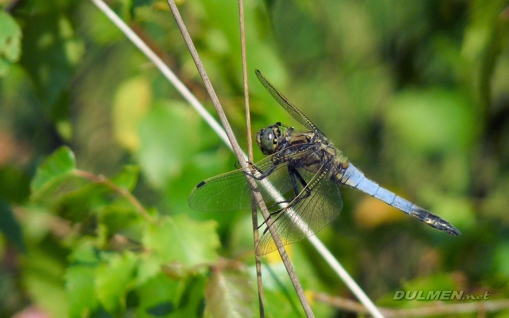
(1) Find the distance between the dragonfly and the camera.
Solution: 10.4 cm
(2) Tell me the distance from the camera to the surface at [303, 165].
Solution: 10.5 cm
(3) What's the depth to the surface at [252, 5]?
Solution: 10.0 cm
(4) Is the surface at [59, 43] in excess of 5 cm from the lens? (yes/no)
Solution: yes
(5) How far would I have to move to get from the surface at [59, 43] to the dragonfly seen at [297, 182] in a straight line?
Solution: 6.2 cm
(6) Along the viewing direction, how far away is the surface at [490, 58]?
Solution: 10.4 cm
